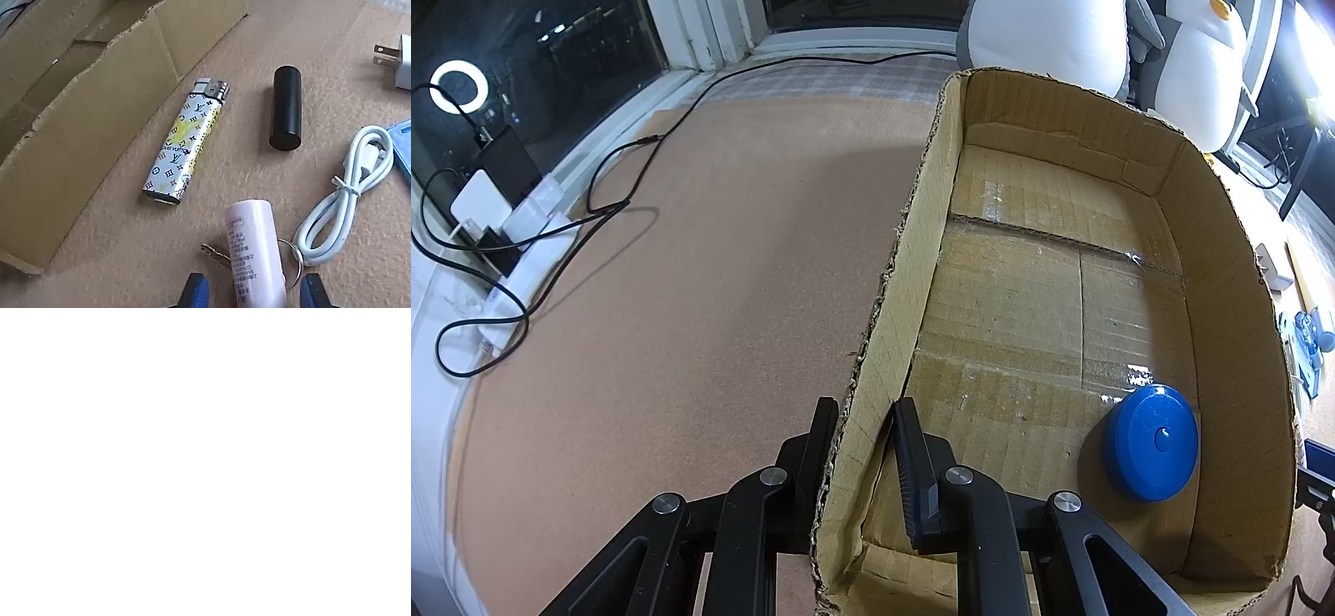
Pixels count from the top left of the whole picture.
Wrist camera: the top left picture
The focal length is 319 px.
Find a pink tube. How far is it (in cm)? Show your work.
Position in the image: (254, 270)
Edge pixels: (235, 291), (286, 283)
Size in pixels = √((286 - 235)² + (291 - 283)²) = 52 px
Actual size ≈ 2.0 cm
Depth = focal length × actual size / size in pixels = 319 × 2.0 / 52 = 12.3 cm
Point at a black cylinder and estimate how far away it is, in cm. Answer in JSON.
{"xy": [286, 107], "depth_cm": 16.3}
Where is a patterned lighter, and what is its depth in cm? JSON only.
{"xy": [187, 141], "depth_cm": 16.7}
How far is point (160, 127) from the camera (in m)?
0.19
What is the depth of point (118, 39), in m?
0.13
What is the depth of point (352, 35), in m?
0.21
